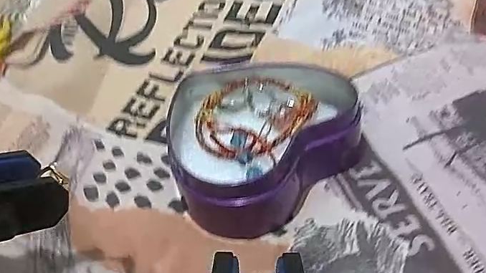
how wide would u say the purple heart-shaped tin is
93 mm

depth from camera for the purple heart-shaped tin
185 mm

